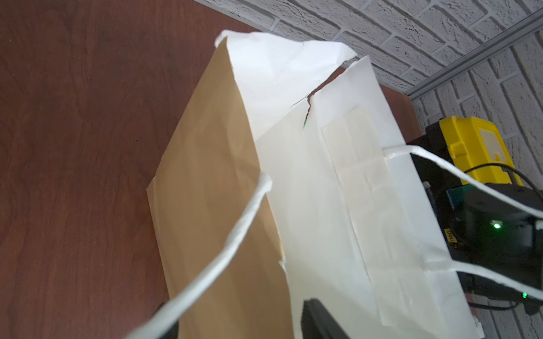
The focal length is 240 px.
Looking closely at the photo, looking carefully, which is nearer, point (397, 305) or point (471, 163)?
point (397, 305)

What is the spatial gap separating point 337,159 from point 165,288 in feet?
0.840

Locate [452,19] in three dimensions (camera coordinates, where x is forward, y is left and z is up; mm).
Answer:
(670, -453, 357)

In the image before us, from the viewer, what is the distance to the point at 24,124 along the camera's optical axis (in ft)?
0.842

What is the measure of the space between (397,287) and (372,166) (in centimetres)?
8.3

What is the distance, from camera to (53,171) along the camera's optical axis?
260 millimetres

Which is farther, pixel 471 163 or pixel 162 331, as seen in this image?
pixel 471 163

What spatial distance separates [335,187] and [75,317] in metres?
0.299

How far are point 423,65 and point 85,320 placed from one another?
993 millimetres

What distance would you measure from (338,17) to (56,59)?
58.8cm

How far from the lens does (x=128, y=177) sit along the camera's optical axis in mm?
305

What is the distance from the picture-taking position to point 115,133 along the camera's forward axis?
31.3 centimetres

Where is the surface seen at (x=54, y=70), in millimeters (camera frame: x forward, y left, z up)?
(293, 294, 127)

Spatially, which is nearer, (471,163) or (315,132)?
(315,132)

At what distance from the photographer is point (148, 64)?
14.65 inches

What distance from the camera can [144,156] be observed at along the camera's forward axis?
32.5cm

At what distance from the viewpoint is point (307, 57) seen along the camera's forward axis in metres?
0.171

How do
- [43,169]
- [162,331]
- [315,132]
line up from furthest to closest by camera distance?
[43,169], [315,132], [162,331]

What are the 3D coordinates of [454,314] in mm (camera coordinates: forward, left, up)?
(165, -113, -85)

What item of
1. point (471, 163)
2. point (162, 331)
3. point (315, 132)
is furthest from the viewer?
point (471, 163)

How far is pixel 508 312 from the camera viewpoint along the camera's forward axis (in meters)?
0.678

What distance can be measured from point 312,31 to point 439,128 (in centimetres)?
37.0

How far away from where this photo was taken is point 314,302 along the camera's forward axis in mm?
92
